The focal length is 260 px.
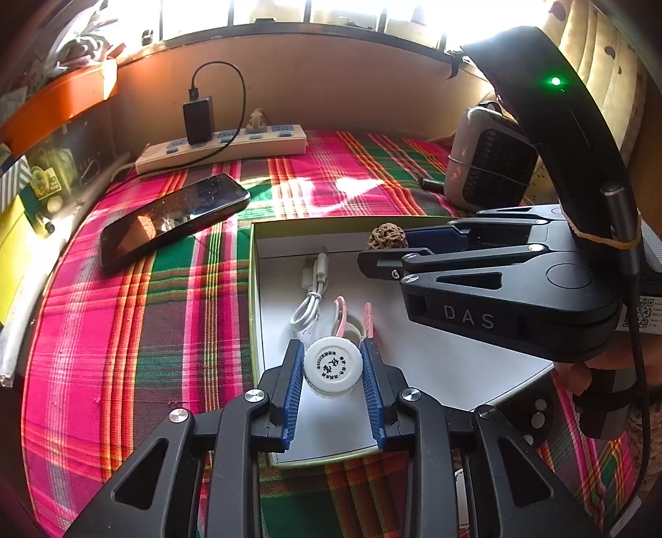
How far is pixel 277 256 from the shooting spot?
0.189 metres

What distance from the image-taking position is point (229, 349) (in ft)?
0.465

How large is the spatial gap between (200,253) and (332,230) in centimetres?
10.8

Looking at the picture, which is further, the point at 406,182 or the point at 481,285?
the point at 406,182

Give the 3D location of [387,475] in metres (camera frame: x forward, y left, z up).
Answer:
(0.104, -0.030, -0.103)

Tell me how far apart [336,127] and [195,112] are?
27.8cm

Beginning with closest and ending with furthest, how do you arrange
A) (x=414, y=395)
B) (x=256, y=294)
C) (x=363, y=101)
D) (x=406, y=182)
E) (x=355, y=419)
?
(x=414, y=395) < (x=355, y=419) < (x=256, y=294) < (x=406, y=182) < (x=363, y=101)

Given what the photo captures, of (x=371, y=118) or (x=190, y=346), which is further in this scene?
(x=371, y=118)

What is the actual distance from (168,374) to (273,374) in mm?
86

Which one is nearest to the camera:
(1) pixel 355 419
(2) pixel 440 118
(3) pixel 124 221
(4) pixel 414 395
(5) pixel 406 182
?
(4) pixel 414 395

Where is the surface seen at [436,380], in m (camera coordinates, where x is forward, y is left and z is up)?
(0.141, -0.066, -0.062)

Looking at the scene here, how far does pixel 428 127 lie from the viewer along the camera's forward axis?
45.3 centimetres

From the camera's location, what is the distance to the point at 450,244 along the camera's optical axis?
0.146 m

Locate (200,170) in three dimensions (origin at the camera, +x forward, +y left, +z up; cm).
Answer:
(28.2, 17.3, 14.6)

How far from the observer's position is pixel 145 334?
0.452ft

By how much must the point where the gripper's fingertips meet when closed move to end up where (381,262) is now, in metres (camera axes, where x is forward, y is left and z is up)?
(0.012, -0.029, 0.045)

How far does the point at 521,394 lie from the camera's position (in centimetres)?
12.2

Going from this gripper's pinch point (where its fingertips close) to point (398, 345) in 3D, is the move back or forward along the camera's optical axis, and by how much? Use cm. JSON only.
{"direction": "forward", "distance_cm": 2.4}

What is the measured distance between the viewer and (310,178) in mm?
280

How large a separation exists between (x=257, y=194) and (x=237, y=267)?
10.1 cm

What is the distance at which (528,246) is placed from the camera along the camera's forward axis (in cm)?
8.0

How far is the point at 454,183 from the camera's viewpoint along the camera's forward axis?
0.255m

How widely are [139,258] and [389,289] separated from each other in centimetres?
21.0

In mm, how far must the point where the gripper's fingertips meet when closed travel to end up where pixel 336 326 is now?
20

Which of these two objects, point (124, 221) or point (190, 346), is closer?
point (190, 346)

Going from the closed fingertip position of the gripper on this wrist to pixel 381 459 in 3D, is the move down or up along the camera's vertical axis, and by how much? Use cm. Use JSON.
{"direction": "down", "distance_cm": 6.0}

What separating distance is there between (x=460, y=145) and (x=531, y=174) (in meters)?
0.103
